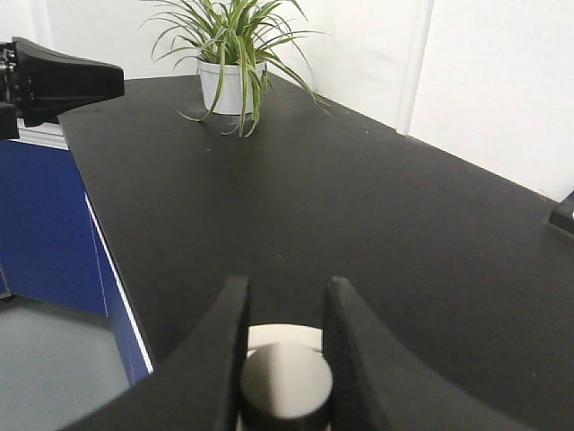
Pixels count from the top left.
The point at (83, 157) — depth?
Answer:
Maybe 87.6cm.
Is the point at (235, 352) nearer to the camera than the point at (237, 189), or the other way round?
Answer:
The point at (235, 352) is closest.
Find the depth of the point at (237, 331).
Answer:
I'd say 8.9cm.
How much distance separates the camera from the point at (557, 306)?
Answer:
Approximately 55.4cm.
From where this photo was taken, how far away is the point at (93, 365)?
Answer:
Looks like 135.1cm.
